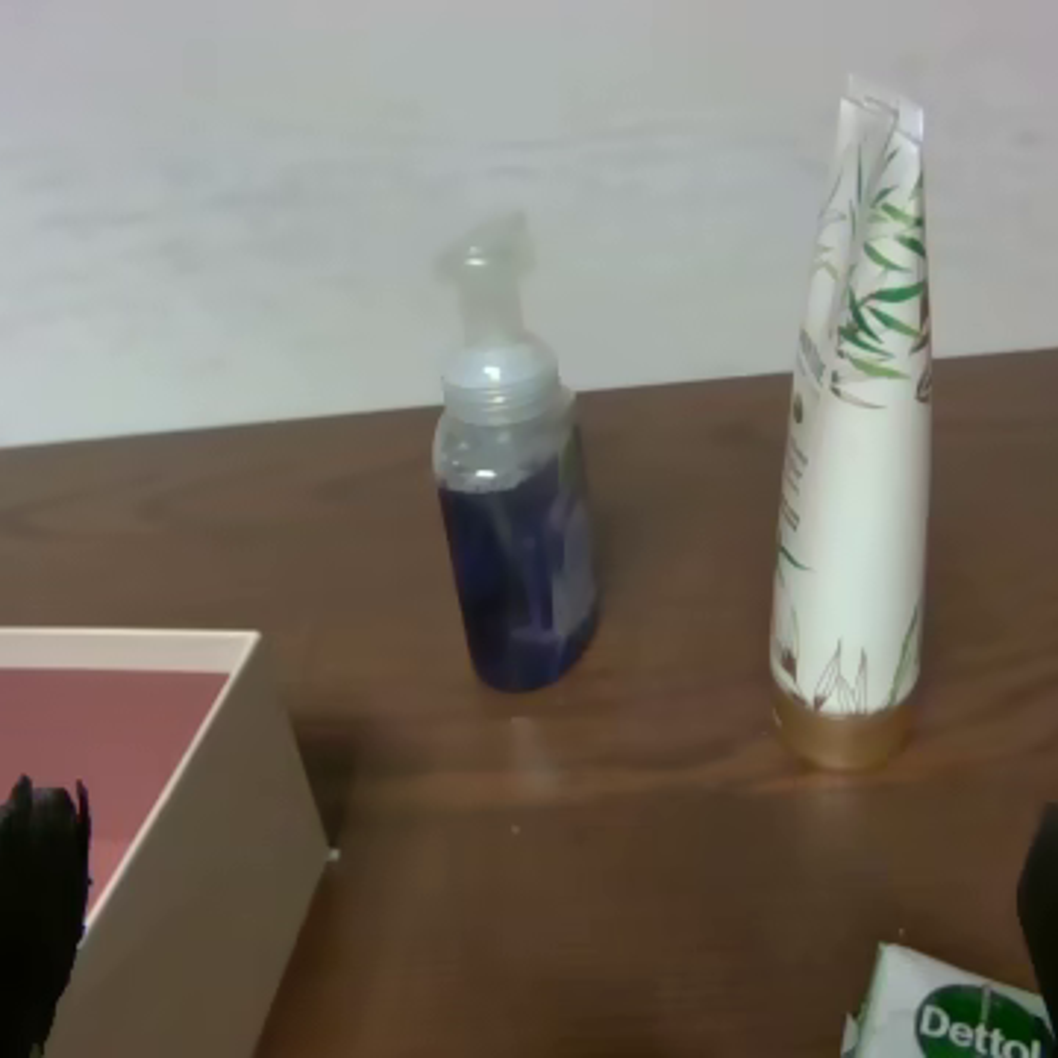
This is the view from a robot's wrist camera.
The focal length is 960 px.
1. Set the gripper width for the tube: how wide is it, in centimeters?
4.0 cm
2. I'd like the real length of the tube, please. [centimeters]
20.7 cm
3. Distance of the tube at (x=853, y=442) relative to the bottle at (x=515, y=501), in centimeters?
11.9 cm
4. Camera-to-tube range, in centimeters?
26.1 cm
